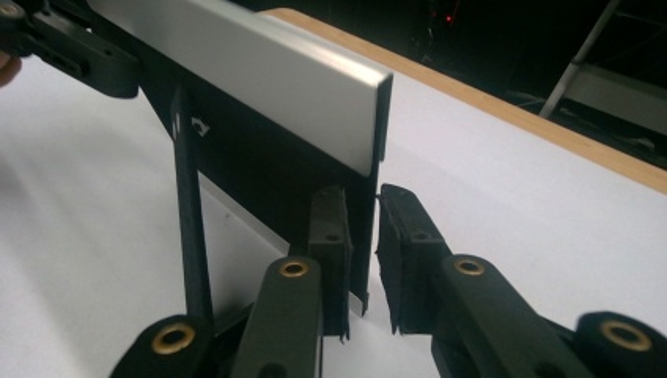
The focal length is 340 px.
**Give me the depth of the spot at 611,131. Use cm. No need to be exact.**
162

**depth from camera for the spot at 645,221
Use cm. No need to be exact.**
28

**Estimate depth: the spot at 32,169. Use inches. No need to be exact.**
10

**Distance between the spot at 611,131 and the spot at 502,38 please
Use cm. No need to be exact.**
70

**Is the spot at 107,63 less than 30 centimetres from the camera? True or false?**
True

